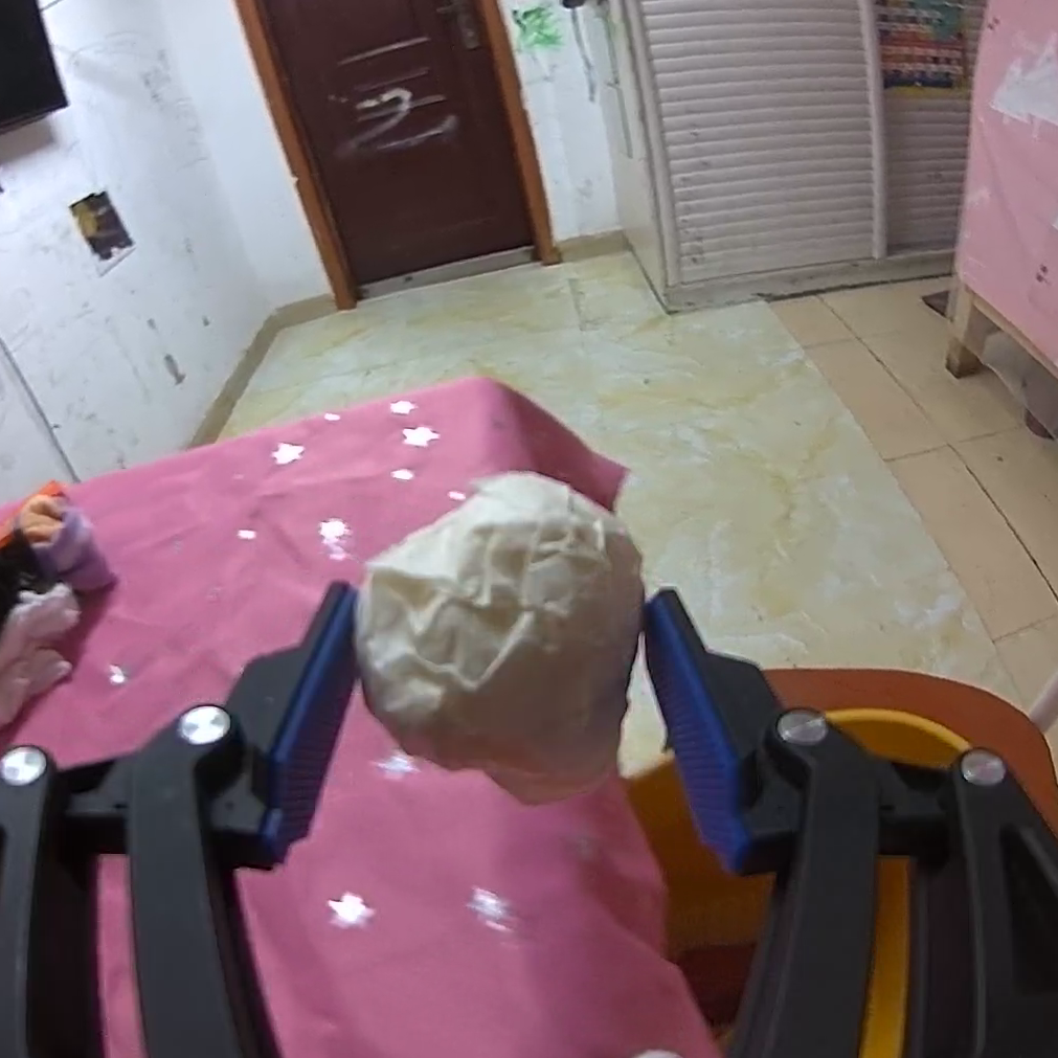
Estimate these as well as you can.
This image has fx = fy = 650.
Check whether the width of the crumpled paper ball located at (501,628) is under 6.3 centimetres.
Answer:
Yes.
